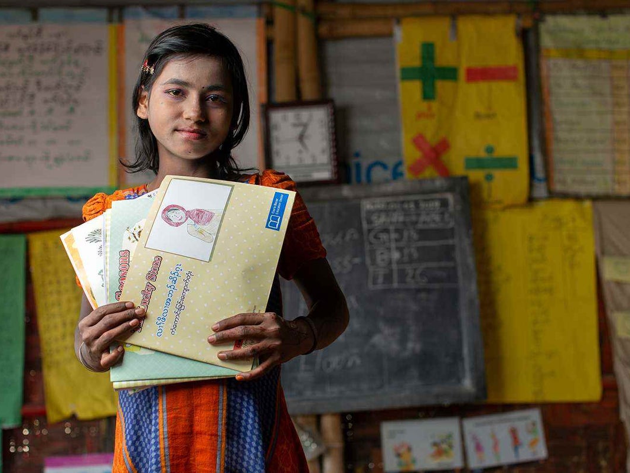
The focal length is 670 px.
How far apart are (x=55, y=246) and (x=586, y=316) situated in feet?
6.56

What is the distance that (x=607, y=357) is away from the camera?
257 centimetres

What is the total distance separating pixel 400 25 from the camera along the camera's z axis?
8.21 ft

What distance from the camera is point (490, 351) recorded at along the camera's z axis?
249cm

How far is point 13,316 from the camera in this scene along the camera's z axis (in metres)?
2.44

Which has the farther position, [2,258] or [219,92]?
[2,258]

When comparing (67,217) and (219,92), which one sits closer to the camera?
(219,92)

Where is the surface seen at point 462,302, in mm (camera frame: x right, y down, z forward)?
(526, 235, 2380)

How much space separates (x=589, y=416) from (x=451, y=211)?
3.17ft

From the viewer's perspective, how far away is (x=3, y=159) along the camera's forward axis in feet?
7.94

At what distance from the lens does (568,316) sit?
251 cm

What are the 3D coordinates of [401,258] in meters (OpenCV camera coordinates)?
(0.31, 0.08, 2.41)

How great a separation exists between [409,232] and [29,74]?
151 cm

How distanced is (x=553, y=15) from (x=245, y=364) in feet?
7.36

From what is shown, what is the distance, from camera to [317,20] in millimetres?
2506

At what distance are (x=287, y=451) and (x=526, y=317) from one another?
1844 millimetres

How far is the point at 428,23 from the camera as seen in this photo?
2.51m

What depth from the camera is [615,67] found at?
8.34 feet

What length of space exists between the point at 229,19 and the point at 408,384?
1478 mm

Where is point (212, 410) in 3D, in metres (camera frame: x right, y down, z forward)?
(-0.12, 0.21, 0.79)

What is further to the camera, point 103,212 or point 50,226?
point 50,226
